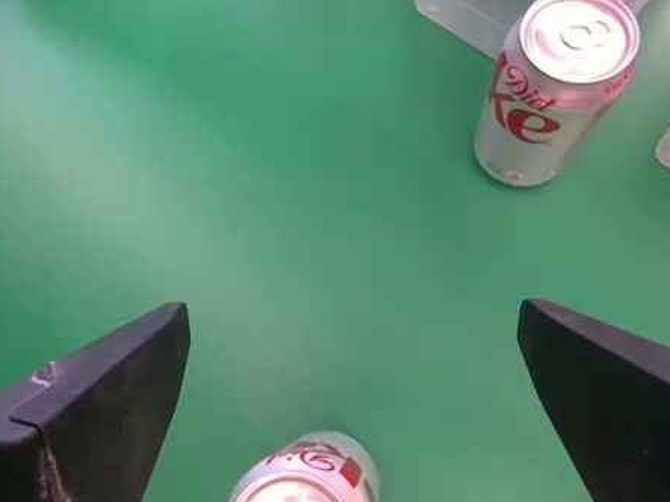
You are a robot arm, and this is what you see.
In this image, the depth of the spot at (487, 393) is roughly 12.3 inches.
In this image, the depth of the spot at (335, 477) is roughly 8.0 inches.
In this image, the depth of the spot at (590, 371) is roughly 3.4 inches.
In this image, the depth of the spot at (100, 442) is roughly 2.8 inches.
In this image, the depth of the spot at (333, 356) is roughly 12.9 inches.
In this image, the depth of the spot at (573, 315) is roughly 3.8 inches.
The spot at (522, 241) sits 13.2 inches from the camera.
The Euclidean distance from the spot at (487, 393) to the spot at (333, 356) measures 4.0 inches.
